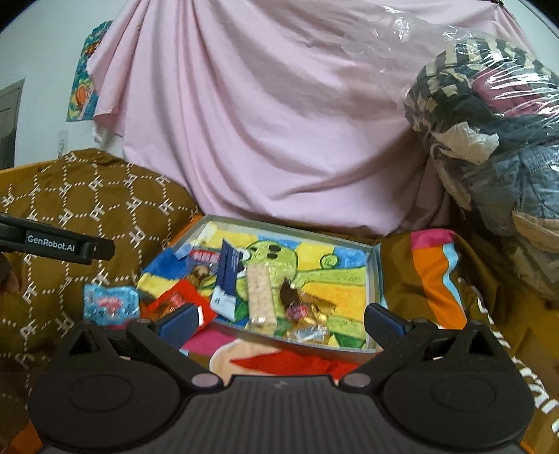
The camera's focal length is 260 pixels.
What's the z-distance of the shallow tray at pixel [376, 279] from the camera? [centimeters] 40.9 cm
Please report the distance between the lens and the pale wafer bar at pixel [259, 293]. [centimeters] 36.5 cm
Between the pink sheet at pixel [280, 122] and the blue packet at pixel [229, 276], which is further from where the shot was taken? the pink sheet
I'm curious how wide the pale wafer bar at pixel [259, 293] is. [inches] 1.4 in
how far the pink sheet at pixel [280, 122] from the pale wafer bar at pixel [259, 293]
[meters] 0.389 m
